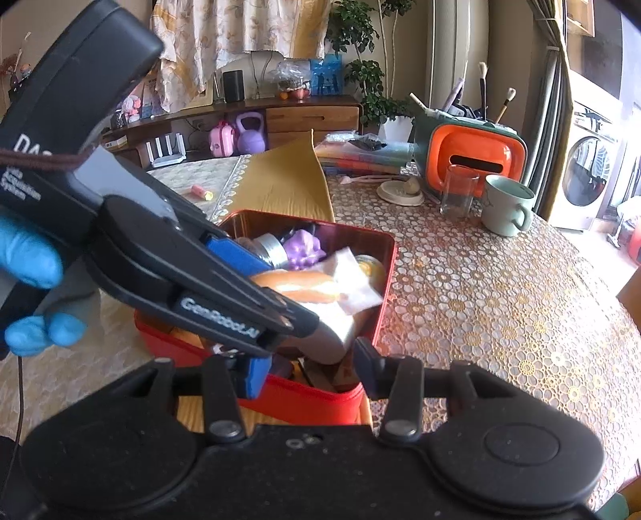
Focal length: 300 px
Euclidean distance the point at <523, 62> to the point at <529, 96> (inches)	7.7
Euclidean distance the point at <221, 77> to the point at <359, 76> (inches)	33.9
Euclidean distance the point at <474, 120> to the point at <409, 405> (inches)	20.4
